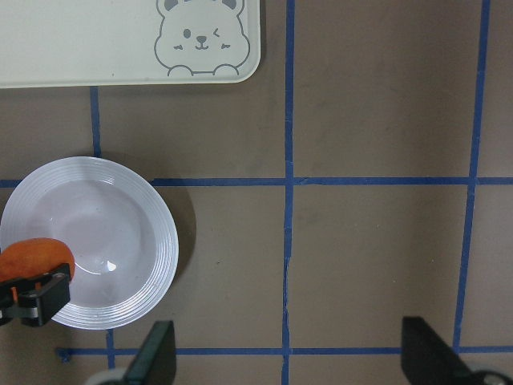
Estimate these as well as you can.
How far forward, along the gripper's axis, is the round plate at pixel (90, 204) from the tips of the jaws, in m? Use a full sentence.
Looking down the gripper's axis, the fingertips are behind the round plate at pixel (90, 204) by 0.320m.
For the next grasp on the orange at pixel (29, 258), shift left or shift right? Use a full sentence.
Relative to my fingers, the orange at pixel (29, 258) is on my left.
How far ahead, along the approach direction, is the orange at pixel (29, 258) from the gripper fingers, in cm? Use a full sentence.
The forward distance from the fingertips along the approach axis to the orange at pixel (29, 258) is 22.4cm.
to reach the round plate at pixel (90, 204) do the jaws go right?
No
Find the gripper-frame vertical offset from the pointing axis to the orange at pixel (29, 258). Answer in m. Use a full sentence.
For the arm to point straight at the orange at pixel (29, 258), its up/down shift in the gripper frame is 0.031m down.
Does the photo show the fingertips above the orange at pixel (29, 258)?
No.
